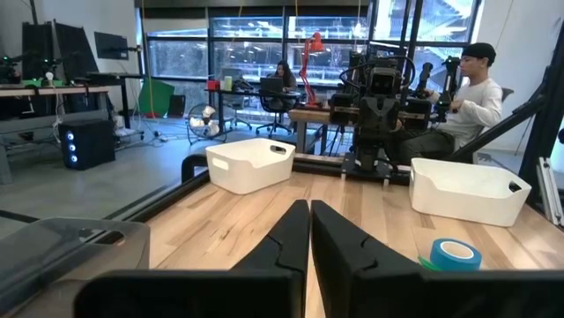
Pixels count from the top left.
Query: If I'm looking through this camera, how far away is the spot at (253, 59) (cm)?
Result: 473.1 centimeters
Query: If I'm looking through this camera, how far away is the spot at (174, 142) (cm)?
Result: 434.7 centimeters
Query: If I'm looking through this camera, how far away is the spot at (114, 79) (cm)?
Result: 363.3 centimeters
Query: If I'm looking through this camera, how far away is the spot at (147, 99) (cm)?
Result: 492.1 centimeters
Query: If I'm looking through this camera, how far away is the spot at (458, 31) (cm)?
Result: 377.8 centimeters
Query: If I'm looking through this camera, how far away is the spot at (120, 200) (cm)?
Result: 244.6 centimeters
